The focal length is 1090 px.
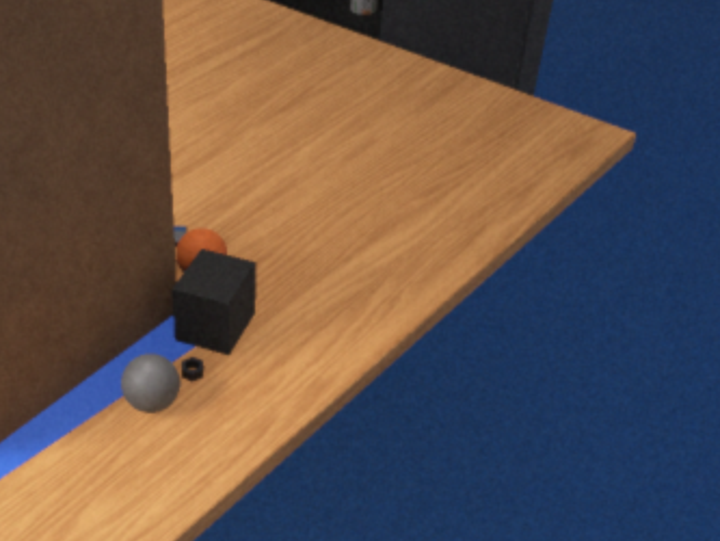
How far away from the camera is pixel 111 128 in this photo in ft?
3.627

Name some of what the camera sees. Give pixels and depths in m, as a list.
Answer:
- box [215, 301]: 1.245 m
- ball [150, 384]: 1.165 m

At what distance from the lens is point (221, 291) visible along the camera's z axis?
1.256 m

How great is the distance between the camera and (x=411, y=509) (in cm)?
195.3

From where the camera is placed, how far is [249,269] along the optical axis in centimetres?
129.2

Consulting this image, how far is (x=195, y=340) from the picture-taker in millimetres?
1292

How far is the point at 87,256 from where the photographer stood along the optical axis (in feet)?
3.784

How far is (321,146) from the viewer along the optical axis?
1671 millimetres

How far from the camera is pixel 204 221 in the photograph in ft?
4.926
